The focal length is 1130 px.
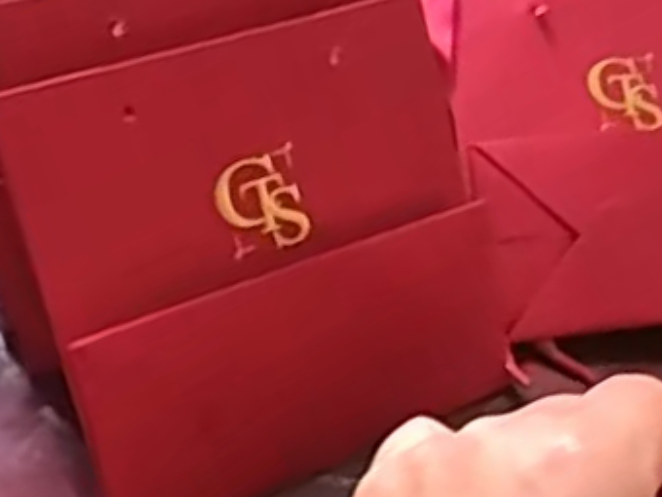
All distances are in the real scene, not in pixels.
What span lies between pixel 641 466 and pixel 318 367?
131mm

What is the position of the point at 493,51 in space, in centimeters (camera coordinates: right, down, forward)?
(6.2, -7.5, 42.7)

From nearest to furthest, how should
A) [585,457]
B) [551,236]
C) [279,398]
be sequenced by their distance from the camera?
[585,457] → [279,398] → [551,236]

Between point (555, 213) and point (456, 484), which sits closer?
point (456, 484)

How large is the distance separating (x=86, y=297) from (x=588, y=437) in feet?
0.493

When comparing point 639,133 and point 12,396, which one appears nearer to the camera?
point 12,396

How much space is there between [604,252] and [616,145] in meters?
0.045

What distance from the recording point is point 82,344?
1.070 ft

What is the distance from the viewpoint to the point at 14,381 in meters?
0.378

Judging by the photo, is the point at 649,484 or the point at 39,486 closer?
the point at 649,484

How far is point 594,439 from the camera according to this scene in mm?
251

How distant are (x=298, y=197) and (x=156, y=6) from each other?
73mm

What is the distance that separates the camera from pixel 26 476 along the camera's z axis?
0.356m

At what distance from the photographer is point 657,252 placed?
1.345 feet

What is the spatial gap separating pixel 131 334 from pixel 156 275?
0.018 m

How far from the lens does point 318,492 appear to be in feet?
1.169

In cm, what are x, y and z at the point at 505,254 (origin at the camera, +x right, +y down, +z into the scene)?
(6.2, 0.2, 39.9)

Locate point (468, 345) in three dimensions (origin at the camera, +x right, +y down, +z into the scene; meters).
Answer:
(0.047, 0.033, 0.388)

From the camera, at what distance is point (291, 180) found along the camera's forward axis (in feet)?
1.153

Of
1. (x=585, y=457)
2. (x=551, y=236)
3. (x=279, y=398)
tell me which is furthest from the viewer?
(x=551, y=236)

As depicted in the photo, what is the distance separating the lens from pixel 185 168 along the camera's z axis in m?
0.339

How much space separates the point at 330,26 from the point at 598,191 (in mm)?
127

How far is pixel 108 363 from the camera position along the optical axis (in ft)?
1.080
